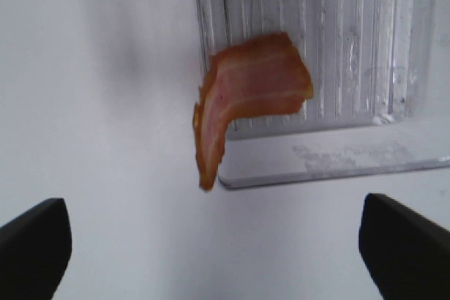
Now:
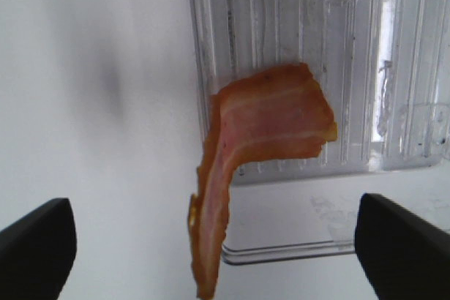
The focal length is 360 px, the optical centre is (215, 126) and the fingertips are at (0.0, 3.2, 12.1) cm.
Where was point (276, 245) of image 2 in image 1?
[263, 175]
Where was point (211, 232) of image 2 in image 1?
[210, 147]
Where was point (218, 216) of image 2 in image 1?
[216, 143]
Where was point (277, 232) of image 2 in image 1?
[264, 168]
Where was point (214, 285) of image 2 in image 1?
[213, 178]
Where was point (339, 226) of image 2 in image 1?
[314, 163]
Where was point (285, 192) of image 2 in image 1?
[272, 144]
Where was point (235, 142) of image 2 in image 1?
[230, 99]
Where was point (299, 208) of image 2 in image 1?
[283, 153]
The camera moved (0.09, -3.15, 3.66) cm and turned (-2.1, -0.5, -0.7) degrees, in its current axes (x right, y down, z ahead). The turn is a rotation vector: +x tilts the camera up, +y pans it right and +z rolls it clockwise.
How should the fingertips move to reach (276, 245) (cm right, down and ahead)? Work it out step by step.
Match in image 1: (263, 175)
Lens distortion: small
Without the rotation = (263, 175) rotated by (2.1, 0.5, 0.7) degrees = (265, 162)
Disparity in y = 162 - 245 = -83 px
Pixels from centre = 162 - 126 = 36 px
Depth = (focal length × move down - pixels from centre × move ahead) / disparity = (360 × (-3.15) - 36 × 3.66) / (-83) = (-1134 - 131.76) / (-83) = -1265.76 / (-83) = 15.3 cm
Right of the camera = (x - centre x) × depth / focal length = (276 - 215) × 15.3 / 360 = 2.6 cm
Down from the camera = (y - centre y) × depth / focal length = (245 - 126) × 15.3 / 360 = 5.1 cm
From the fingertips = (right, down, depth) - fingertips = (2.6, 5.1, 15.3) - (0.0, 3.2, 12.1) = (2.6, 1.9, 3.2) cm
If I closed now, would that point be between the fingertips? no
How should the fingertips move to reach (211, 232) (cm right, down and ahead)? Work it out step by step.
Match in image 1: (210, 147)
Lens distortion: small
Without the rotation = (210, 147) rotated by (2.1, 0.5, 0.7) degrees = (213, 134)
Disparity in y = 134 - 232 = -98 px
Pixels from centre = 134 - 126 = 8 px
Depth = (focal length × move down - pixels from centre × move ahead) / disparity = (360 × (-3.15) - 8 × 3.66) / (-98) = (-1134 - 29.28) / (-98) = -1163.28 / (-98) = 11.9 cm
Right of the camera = (x - centre x) × depth / focal length = (211 - 215) × 11.9 / 360 = -0.1 cm
Down from the camera = (y - centre y) × depth / focal length = (232 - 126) × 11.9 / 360 = 3.5 cm
From the fingertips = (right, down, depth) - fingertips = (-0.1, 3.5, 11.9) - (0.0, 3.2, 12.1) = (-0.1, 0.3, -0.2) cm
If I closed now, would that point be between the fingertips? yes
